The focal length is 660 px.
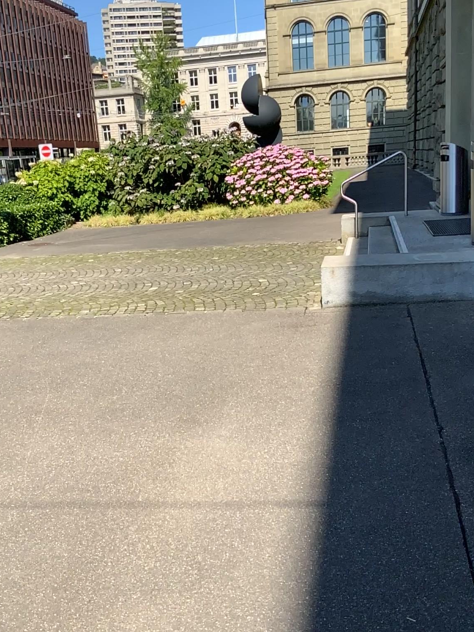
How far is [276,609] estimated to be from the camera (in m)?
2.28

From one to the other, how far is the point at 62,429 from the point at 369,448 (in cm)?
179

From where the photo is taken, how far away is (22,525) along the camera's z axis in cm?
291

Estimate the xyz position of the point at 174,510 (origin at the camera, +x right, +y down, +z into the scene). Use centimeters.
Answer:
(-28, 88, 298)

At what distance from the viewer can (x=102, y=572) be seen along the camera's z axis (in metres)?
2.54

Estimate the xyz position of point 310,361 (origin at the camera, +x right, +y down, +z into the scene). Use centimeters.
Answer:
(54, 33, 482)

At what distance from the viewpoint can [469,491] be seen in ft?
9.62

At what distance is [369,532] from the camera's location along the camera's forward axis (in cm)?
268

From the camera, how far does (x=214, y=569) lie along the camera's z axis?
2.53 m

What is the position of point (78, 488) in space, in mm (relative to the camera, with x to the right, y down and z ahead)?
(-773, 840, 3209)

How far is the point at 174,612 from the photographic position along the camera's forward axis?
7.55 ft

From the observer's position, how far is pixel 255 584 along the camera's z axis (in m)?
2.42

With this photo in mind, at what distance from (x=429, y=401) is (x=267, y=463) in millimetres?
1172

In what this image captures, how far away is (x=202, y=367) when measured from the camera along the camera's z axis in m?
4.92
